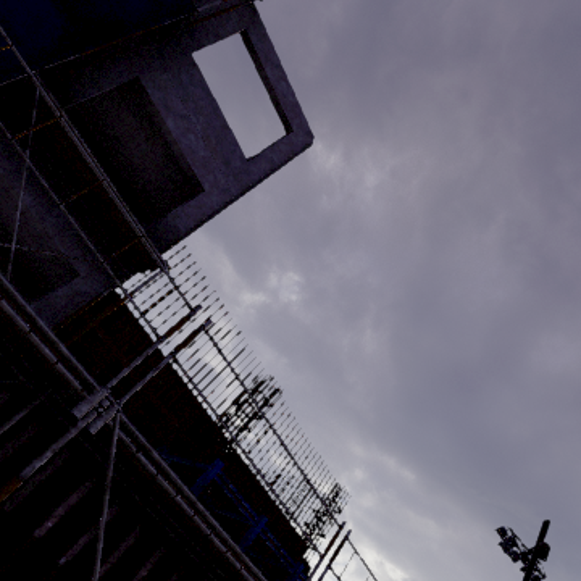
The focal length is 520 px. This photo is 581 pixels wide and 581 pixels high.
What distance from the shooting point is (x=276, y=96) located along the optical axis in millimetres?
16190

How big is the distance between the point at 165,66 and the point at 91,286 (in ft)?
18.9

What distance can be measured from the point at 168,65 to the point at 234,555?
38.3ft

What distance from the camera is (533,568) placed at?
19.1m

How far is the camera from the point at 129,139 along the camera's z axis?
15683 mm

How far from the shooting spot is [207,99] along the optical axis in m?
14.5

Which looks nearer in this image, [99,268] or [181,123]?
[99,268]

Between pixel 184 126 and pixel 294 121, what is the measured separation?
13.1ft

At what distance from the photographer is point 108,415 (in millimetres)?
5156

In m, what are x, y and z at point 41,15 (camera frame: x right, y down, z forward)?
(-4.19, -4.63, 10.05)

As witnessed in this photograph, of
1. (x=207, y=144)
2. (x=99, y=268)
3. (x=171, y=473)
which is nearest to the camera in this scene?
(x=171, y=473)

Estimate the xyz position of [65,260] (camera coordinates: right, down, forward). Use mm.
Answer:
(-4729, -552, 11811)

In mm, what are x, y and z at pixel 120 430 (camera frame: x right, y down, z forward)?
(-1674, 1416, 5246)

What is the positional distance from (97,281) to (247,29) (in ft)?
27.8

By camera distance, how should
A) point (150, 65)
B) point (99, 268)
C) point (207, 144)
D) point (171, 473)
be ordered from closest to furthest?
point (171, 473), point (99, 268), point (150, 65), point (207, 144)

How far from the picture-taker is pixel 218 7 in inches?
589

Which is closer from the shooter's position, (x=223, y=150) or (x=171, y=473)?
(x=171, y=473)

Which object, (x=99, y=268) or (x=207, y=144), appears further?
(x=207, y=144)

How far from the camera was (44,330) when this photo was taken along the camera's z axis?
16.0 ft

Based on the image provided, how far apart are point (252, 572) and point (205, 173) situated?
1035 cm

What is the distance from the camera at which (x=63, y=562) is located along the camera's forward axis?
6288 mm

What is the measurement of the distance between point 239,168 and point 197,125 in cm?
154

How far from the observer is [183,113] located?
549 inches
